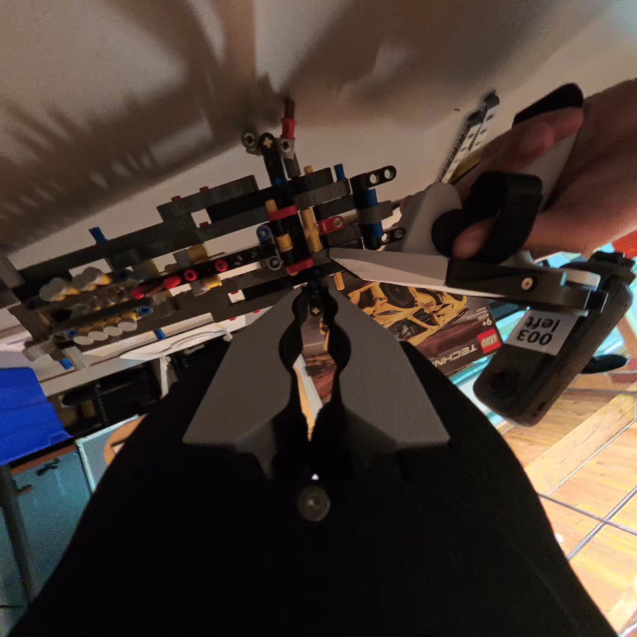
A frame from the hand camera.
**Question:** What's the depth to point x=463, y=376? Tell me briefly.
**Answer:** From where the picture was taken, point x=463, y=376 is about 216.3cm away.

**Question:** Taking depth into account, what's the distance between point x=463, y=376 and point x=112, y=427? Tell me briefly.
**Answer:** distance from point x=463, y=376 to point x=112, y=427 is roughly 230.3cm

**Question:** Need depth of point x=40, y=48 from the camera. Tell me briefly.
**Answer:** Point x=40, y=48 sits 7.8cm from the camera.

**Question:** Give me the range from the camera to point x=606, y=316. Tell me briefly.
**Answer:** The camera sees point x=606, y=316 at a depth of 16.5cm.

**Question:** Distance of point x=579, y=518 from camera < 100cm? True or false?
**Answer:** False

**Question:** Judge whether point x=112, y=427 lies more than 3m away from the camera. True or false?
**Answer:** False

